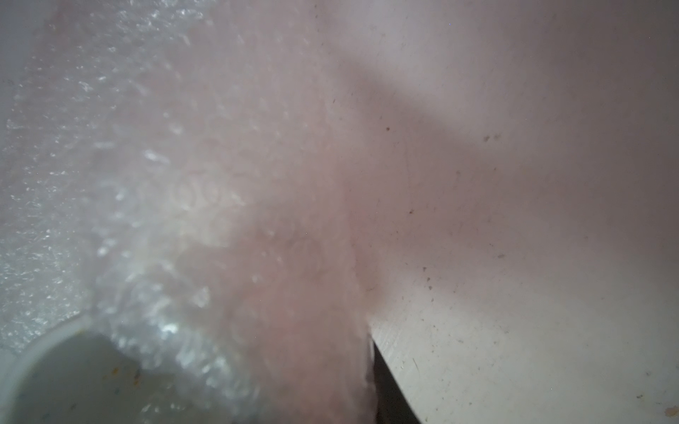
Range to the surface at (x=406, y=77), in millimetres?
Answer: approximately 132 millimetres
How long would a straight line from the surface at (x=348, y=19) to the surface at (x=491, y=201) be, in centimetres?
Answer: approximately 12.4 centimetres
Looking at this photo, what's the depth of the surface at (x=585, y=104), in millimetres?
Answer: approximately 128 millimetres
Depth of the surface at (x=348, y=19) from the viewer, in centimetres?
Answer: approximately 13.0 centimetres
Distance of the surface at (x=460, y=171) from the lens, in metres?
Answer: approximately 0.135 metres
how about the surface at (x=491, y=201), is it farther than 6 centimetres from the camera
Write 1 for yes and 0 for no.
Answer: 1
